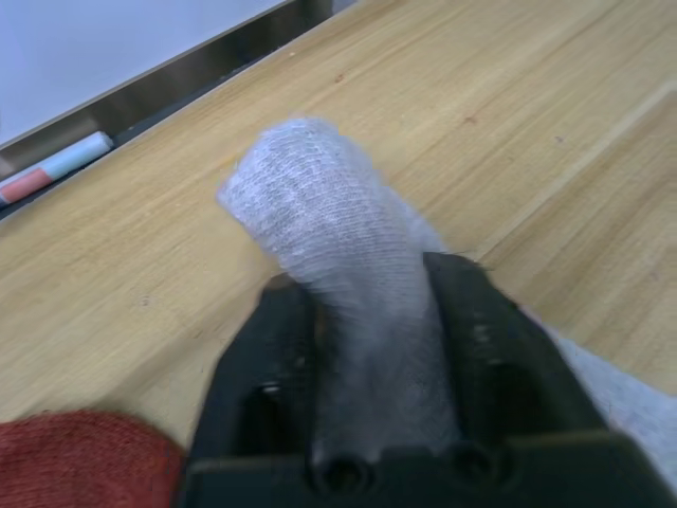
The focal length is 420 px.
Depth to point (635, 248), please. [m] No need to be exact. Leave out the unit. 0.11
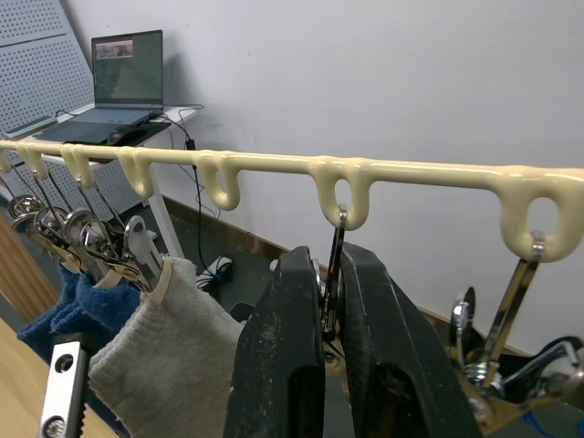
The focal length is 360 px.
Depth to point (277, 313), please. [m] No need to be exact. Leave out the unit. 0.07
